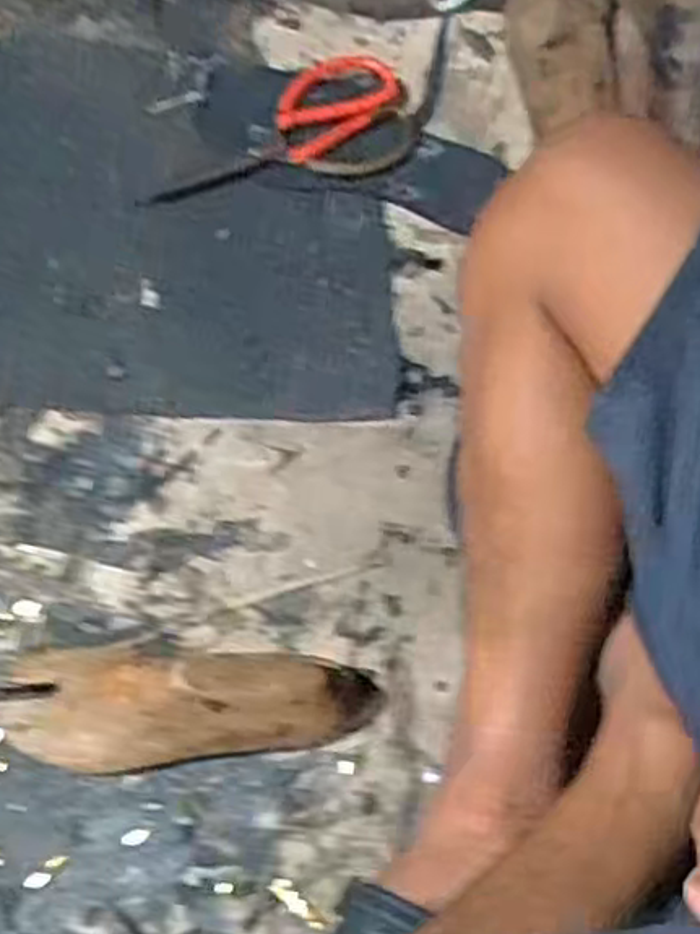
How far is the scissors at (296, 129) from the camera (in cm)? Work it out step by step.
Edges: (143, 199), (396, 165)
True span across the line of sight ≈ 18.9 cm
Span in pixels = √((396 − 143)² + (199 − 165)²) = 255 px
Focal length ≈ 1020 px
Depth = focal length × true span ÷ span in pixels = 1020 × 18.9 ÷ 255 = 75.6 cm
